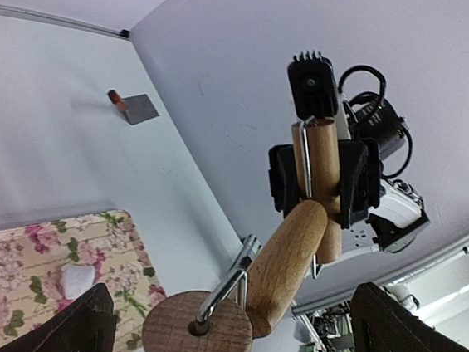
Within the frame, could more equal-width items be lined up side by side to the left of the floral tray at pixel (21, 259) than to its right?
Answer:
no
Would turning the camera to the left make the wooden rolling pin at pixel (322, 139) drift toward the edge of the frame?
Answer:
yes
